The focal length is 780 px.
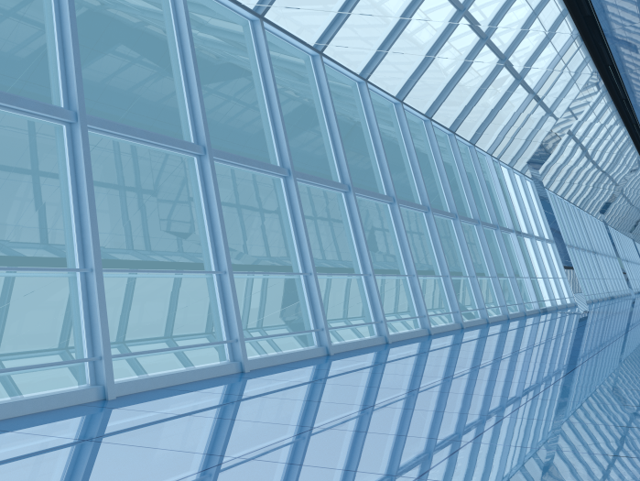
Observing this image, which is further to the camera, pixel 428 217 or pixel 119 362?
pixel 119 362

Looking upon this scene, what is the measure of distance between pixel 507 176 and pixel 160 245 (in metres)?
24.7

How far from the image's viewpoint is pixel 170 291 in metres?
42.9

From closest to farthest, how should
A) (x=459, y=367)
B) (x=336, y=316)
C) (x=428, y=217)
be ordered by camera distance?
(x=459, y=367) → (x=428, y=217) → (x=336, y=316)

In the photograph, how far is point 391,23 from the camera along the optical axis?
963cm

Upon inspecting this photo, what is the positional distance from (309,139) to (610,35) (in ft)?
96.5

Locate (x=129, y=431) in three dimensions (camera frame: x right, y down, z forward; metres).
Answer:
(-1.15, 1.10, 5.36)

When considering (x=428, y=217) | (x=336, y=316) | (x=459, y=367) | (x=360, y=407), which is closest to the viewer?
(x=360, y=407)

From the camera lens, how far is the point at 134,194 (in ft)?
150

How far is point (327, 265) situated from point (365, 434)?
94.3 feet

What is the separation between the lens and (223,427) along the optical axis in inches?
216

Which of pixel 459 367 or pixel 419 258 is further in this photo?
pixel 419 258

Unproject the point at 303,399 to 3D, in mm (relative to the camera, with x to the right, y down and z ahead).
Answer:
(-114, 1182, 6693)

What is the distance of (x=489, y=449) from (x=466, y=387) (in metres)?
2.61

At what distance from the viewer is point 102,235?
154 ft

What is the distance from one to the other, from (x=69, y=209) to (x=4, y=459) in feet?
151

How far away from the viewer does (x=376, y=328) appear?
39.5ft

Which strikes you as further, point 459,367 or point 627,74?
point 627,74

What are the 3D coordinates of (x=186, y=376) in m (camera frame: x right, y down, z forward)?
(-1.17, 1.13, 7.59)

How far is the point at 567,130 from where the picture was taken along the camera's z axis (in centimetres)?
1555

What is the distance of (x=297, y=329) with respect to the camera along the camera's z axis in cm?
3541

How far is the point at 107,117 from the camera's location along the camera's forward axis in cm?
4823

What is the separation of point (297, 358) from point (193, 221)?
3349cm
